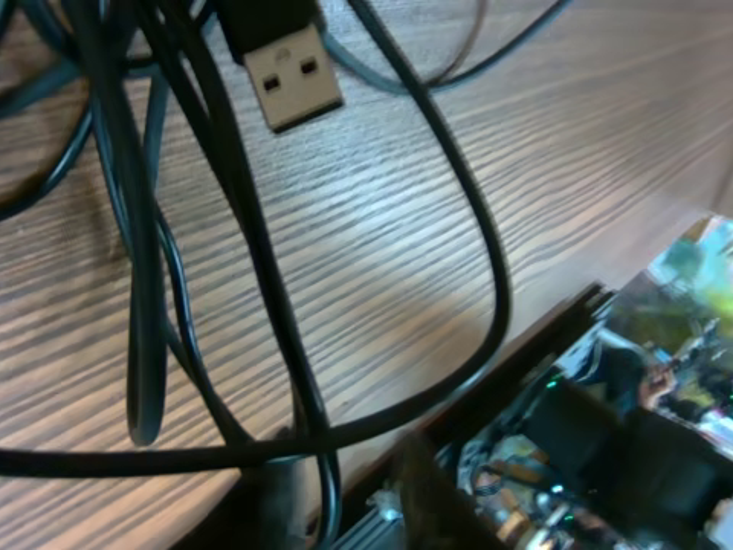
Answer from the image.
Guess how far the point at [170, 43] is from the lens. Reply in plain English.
The point at [170, 43] sits about 0.077 meters away.
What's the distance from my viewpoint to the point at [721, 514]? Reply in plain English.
The depth is 0.302 meters.
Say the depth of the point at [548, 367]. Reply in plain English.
Close to 0.399 meters.
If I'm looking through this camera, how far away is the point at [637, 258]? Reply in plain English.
0.540 meters.
